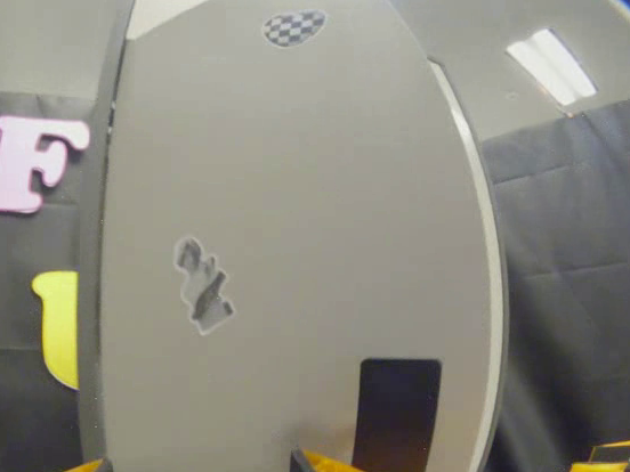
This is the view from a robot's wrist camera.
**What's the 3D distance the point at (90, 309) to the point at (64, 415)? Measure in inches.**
About 24.4 in.

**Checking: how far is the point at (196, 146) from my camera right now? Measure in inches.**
About 9.2 in.

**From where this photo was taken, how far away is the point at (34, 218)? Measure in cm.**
About 68.0 cm.

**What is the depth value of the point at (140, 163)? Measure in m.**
About 0.248 m.

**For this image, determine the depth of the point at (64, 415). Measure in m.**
About 0.558 m.

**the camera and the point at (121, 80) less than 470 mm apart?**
Yep.

